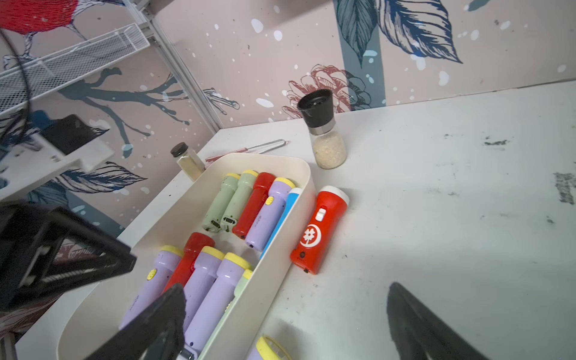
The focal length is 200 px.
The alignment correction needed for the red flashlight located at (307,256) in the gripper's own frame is 2.5 cm right and 11.5 cm down.
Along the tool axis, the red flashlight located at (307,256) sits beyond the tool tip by 13.0 cm.
